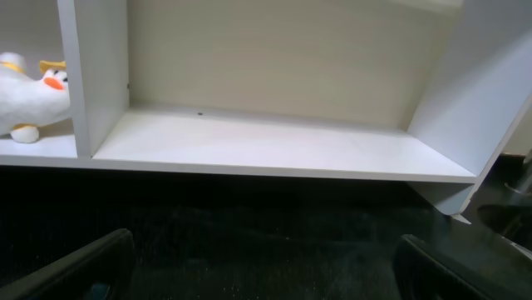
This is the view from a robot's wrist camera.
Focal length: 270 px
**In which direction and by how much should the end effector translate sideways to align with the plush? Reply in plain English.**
Roughly 0.249 metres left.

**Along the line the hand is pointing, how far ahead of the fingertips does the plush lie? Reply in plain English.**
0.202 metres.

